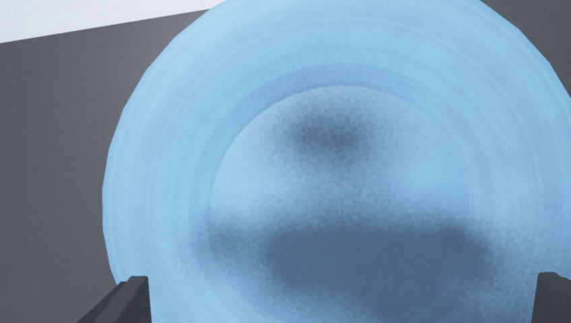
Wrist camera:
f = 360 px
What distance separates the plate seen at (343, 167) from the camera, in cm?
19.9 centimeters

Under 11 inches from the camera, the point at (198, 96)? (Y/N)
Y

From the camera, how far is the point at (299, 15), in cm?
17.6 centimeters

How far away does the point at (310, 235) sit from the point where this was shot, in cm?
20.6 centimeters

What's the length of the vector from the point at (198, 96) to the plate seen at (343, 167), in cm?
8.5 centimeters

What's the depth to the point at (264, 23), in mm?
176 millimeters

